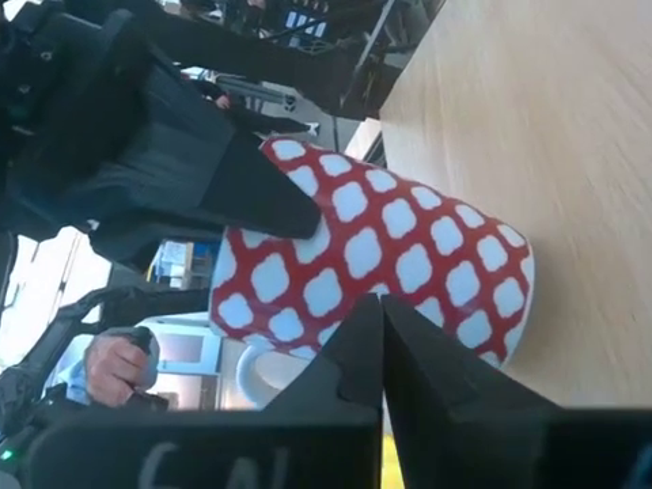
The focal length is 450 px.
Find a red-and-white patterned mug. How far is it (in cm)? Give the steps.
Pixel: (404, 243)
Edges: (231, 229), (524, 321)
Size in the image = √((524 - 231)² + (321 - 229)²) = 307 px
Physical size ≈ 11.1 cm
Distance from the camera = focal length × physical size / size in the image = 450 × 11.1 / 307 = 16.3 cm
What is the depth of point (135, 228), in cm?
15.5
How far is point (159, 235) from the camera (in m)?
0.162
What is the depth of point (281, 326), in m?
0.147
